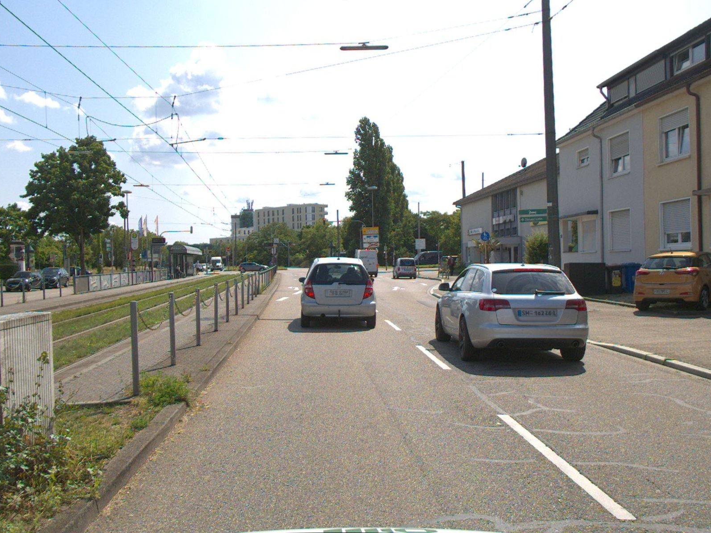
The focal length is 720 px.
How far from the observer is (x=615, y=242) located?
29.8 metres

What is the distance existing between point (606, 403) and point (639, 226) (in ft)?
70.0

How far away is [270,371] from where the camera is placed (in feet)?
32.0

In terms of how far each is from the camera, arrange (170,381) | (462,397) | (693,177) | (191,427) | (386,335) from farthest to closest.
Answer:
1. (693,177)
2. (386,335)
3. (462,397)
4. (170,381)
5. (191,427)

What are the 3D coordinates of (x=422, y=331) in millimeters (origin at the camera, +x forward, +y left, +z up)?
(15816, -1477, -1366)

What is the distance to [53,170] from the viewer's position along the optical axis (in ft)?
222

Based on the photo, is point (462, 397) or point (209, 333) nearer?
point (462, 397)

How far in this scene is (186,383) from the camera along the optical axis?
753cm

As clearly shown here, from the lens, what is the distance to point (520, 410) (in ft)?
23.9

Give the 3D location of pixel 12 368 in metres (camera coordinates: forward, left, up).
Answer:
(4.31, 2.08, -0.59)

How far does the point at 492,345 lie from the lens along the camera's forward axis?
33.2ft

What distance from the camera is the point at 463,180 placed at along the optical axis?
259 feet

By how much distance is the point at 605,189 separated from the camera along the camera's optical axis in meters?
30.5

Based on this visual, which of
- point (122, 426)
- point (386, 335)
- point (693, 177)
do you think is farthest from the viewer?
point (693, 177)

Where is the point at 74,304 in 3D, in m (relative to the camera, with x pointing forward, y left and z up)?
(27.51, 10.86, -1.41)

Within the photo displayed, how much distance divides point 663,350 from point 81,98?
2000 centimetres

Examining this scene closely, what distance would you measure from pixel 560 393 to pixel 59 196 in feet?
217

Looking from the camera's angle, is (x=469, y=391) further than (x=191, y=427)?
Yes

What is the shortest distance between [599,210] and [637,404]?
24.9m

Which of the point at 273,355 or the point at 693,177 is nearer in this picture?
the point at 273,355

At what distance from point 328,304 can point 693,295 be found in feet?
30.9

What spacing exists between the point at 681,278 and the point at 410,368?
11.3 meters

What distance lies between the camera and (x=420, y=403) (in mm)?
7715
